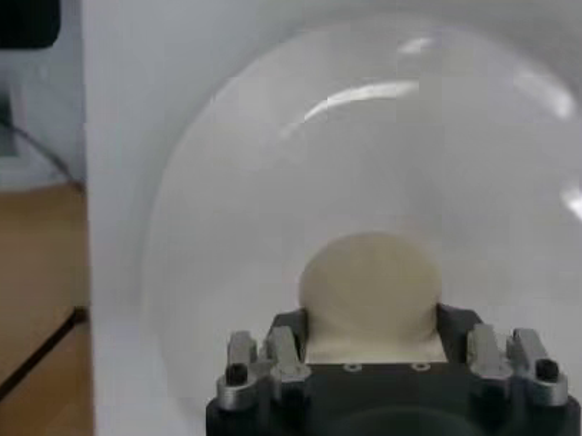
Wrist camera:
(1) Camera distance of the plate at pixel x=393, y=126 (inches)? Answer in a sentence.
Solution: From where the picture was taken, the plate at pixel x=393, y=126 is about 11.8 inches away.
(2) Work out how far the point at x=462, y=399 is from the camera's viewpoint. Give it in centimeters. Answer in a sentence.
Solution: The camera sees the point at x=462, y=399 at a depth of 13.9 centimeters.
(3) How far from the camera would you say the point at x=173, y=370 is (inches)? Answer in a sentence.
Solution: The point at x=173, y=370 has a depth from the camera of 12.0 inches.
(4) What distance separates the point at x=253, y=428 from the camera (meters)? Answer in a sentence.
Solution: Along the camera's viewing axis, the point at x=253, y=428 is 0.138 meters out.
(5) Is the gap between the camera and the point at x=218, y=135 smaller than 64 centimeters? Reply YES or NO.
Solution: YES
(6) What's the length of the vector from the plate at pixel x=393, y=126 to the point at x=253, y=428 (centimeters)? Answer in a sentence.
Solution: The actual distance between the plate at pixel x=393, y=126 and the point at x=253, y=428 is close to 21.6 centimeters.
